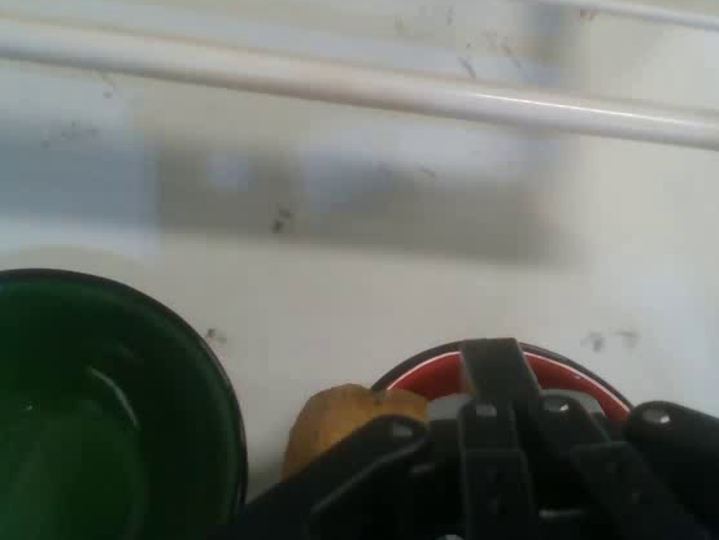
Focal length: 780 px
Depth-wise, of point x=284, y=146 and the green bowl near x=59, y=423, the nearer is the green bowl near x=59, y=423.
Straight-line distance, the green bowl near x=59, y=423 to point x=125, y=52: 16.0 cm.
Judging by eye, point x=700, y=164 is 50.1 cm from the camera.
